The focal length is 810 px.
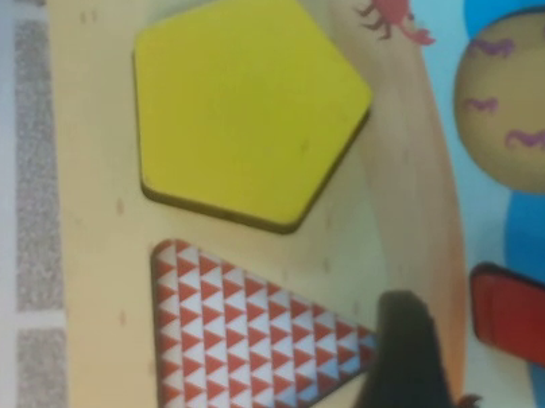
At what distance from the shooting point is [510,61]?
0.132 m

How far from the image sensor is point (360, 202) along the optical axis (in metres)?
0.125

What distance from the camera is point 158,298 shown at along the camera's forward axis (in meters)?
0.126

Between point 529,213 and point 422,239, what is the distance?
1.7 cm

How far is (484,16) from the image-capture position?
0.419 ft

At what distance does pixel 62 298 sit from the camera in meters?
0.126

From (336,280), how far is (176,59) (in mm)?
41

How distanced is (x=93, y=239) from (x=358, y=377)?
0.149 feet

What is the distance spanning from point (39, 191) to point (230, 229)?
0.030 metres

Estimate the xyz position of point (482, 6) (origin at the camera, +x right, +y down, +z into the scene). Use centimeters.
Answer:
(3.3, -3.1, 12.8)

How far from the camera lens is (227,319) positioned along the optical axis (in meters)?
0.127

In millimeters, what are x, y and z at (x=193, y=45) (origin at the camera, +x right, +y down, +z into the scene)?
(-11, -23, 118)

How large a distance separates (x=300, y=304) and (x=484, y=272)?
0.095ft

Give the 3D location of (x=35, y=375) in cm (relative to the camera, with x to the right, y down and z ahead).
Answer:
(-3.6, 2.6, 12.5)

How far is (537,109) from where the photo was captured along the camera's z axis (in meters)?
0.132

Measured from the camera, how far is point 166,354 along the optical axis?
0.126 m

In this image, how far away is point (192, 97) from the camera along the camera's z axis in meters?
0.117

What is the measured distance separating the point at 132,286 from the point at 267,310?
0.070 ft
